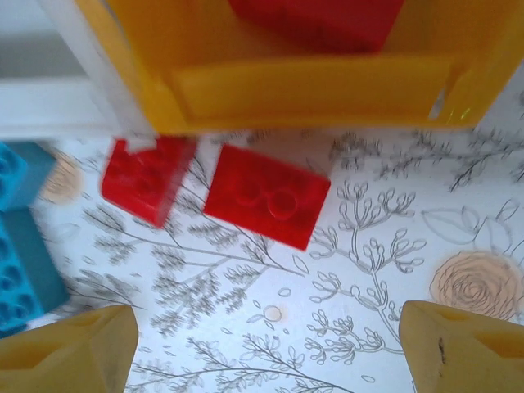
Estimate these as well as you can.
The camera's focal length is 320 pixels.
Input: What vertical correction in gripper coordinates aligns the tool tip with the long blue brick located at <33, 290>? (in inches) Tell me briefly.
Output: The gripper should go 1.7 in down.
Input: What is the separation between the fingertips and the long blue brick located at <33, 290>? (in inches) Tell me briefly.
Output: About 5.6 in straight-line.
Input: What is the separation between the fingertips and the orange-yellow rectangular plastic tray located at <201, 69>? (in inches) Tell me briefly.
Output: About 3.2 in straight-line.
